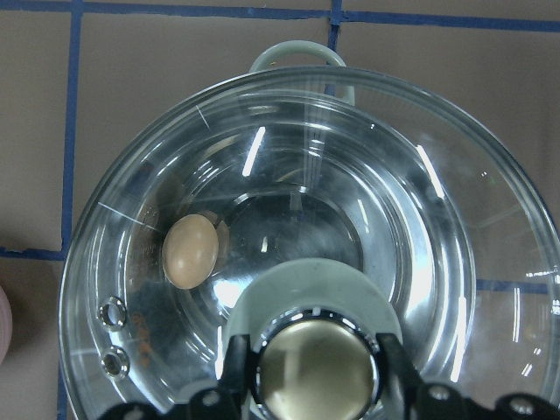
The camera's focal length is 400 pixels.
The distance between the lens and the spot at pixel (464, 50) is 365 mm.
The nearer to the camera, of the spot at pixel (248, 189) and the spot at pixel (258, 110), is the spot at pixel (258, 110).
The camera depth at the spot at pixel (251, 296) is 176 mm.
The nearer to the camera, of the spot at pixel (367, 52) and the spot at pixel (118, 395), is the spot at pixel (118, 395).
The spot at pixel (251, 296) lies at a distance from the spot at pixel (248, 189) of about 149 mm.
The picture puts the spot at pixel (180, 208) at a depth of 306 mm.
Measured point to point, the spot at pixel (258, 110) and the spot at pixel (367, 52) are 181 mm apart.
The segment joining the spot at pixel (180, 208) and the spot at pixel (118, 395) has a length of 133 mm.
